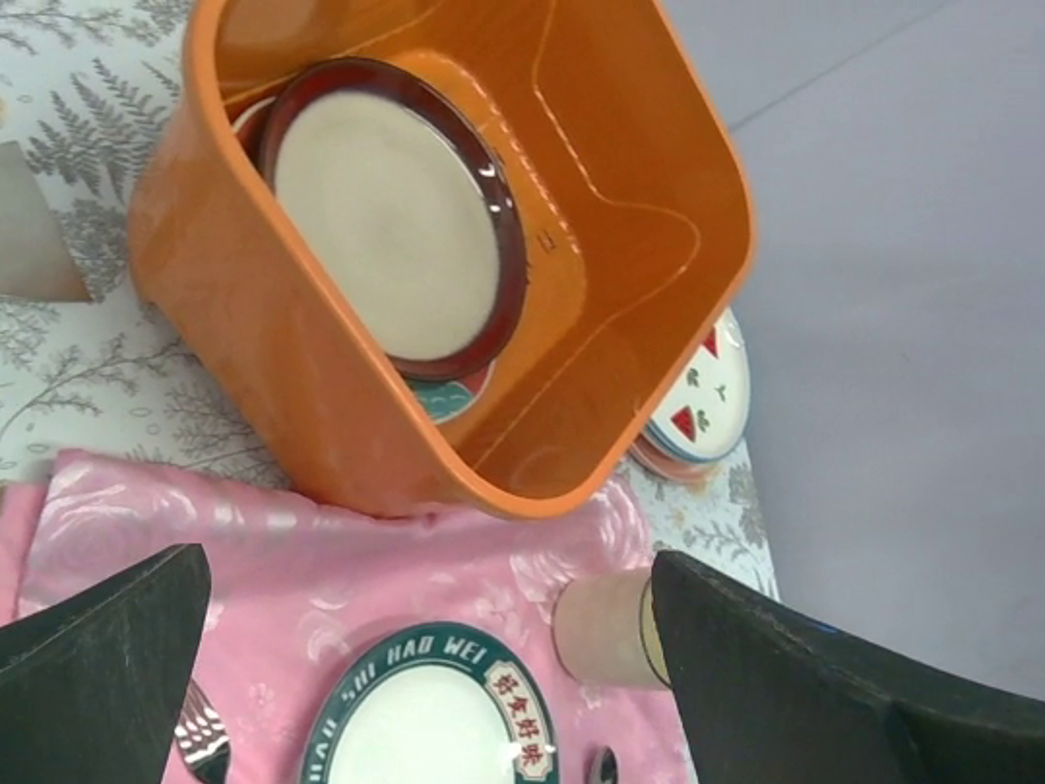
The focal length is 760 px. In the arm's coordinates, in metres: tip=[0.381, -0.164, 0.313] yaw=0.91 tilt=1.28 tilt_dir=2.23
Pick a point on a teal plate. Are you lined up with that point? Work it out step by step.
Teal plate: at (431, 761)
Going straight down, the gripper lands at: (52, 649)
Error right in the image ≈ 0.227 m
Error up in the image ≈ -0.056 m
Image right, in the arm's axes = (cos(yaw), sin(yaw)) = (cos(0.91), sin(0.91)) = (0.614, 0.790)
Image up, in the arm's axes = (-sin(yaw), cos(yaw)) = (-0.790, 0.614)
Move = error right · image right + error up · image up = 0.227 · (0.614, 0.790) + (-0.056) · (-0.790, 0.614) = (0.184, 0.145) m
Target = tip + move = (0.381, -0.164) + (0.184, 0.145) = (0.565, -0.019) m
Length of the move = √(0.184² + 0.145²) = 0.234 m
Lined up (within 0.02 m)? 0.234 ≥ 0.02, so no
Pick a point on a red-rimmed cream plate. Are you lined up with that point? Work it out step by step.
Red-rimmed cream plate: at (392, 189)
Going straight down, the gripper lands at: (52, 649)
Error right in the image ≈ 0.138 m
Error up in the image ≈ 0.285 m
Image right, in the arm's axes = (cos(yaw), sin(yaw)) = (cos(0.91), sin(0.91)) = (0.614, 0.790)
Image up, in the arm's axes = (-sin(yaw), cos(yaw)) = (-0.790, 0.614)
Move = error right · image right + error up · image up = 0.138 · (0.614, 0.790) + 0.285 · (-0.790, 0.614) = (-0.140, 0.284) m
Target = tip + move = (0.381, -0.164) + (-0.140, 0.284) = (0.241, 0.120) m
Length of the move = √((-0.140)² + 0.284²) = 0.317 m
Lined up (within 0.02 m)? 0.317 ≥ 0.02, so no
